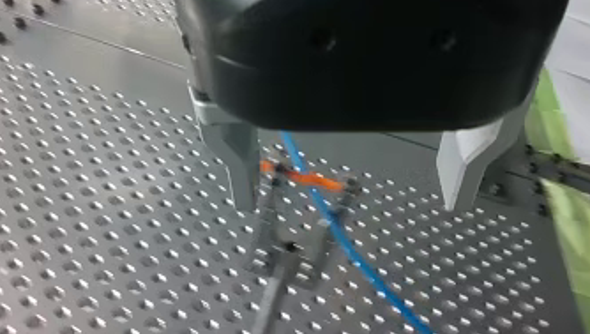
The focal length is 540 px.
Operator: Let me check the distance from the spot at pixel (287,253) to the spot at pixel (405,322). Answer in centimetres.
Robot: 16.9
Operator: Estimate the distance between the camera and the spot at pixel (106,37). Answer in centimetres.
Robot: 52.0
Operator: Along the camera's depth axis, how much farther is the spot at pixel (405,322) than the spot at pixel (287,253)? Answer in centimetres.
Robot: 13.5
Operator: Can you tell if the spot at pixel (500,269) is more than 70 cm away from the camera?
Robot: no
Operator: How far back from the lens is the spot at pixel (166,115)? Answer in centimetres.
Robot: 45.6
Operator: Give me the range from the camera to the spot at pixel (124,241). Answer in centimetres.
Robot: 35.2
